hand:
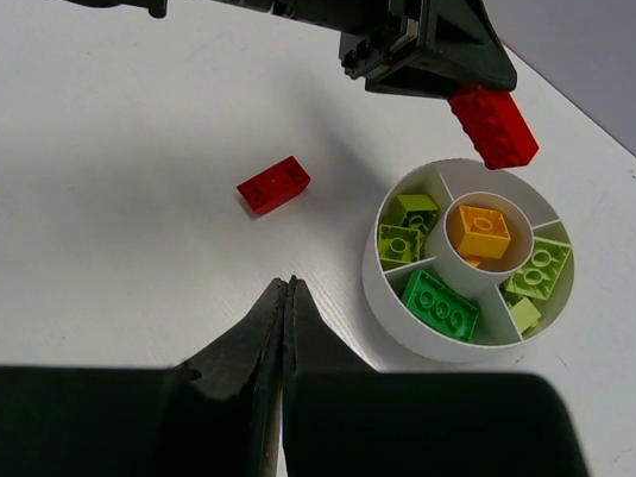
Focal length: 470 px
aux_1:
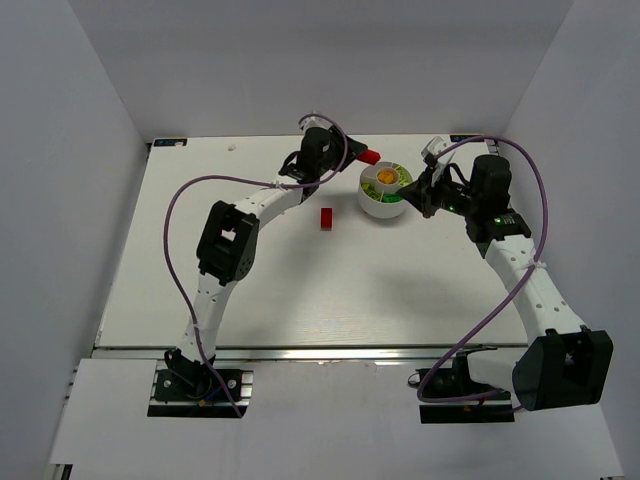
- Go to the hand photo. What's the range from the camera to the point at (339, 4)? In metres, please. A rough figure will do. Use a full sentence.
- The range from the camera to the point at (339, 4) is 0.26 meters.
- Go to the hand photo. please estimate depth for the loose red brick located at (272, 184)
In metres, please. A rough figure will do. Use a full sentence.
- The distance from the camera to the loose red brick located at (272, 184) is 0.43 meters.
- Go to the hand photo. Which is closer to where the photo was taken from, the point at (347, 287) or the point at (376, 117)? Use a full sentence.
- Of the point at (347, 287) and the point at (376, 117), nearest the camera position is the point at (347, 287).
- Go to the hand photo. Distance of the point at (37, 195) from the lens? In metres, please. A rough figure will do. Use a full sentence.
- The camera is separated from the point at (37, 195) by 0.43 meters.
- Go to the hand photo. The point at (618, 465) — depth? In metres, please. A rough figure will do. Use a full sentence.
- The point at (618, 465) has a depth from the camera of 0.37 meters.
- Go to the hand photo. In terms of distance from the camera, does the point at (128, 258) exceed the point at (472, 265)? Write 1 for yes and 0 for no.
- 1
